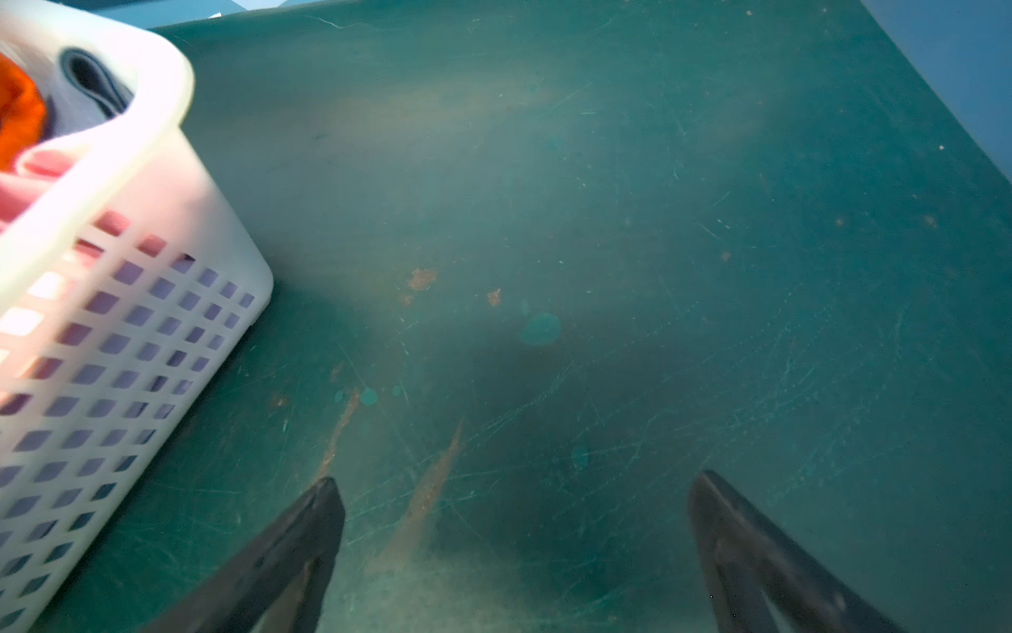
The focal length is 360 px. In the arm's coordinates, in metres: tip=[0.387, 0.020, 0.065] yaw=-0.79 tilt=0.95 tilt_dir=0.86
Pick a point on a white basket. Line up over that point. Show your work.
White basket: at (117, 335)
Spot straight below the gripper: (517, 499)
Error right in the image: about -0.137 m
Error up in the image: about 0.049 m
Image right, in the arm's axes = (cos(yaw), sin(yaw)) = (cos(-0.79), sin(-0.79)) = (0.704, -0.710)
Image up, in the arm's axes = (-sin(yaw), cos(yaw)) = (0.710, 0.704)
Move = error right * image right + error up * image up = -0.137 * (0.704, -0.710) + 0.049 * (0.710, 0.704) = (-0.062, 0.132) m
New position = tip + move = (0.387, 0.020) + (-0.062, 0.132) = (0.325, 0.152) m
Length of the move = sqrt((-0.062)^2 + 0.132^2) = 0.146 m
Lined up to begin with (within 0.02 m)? 0.146 >= 0.02, so no
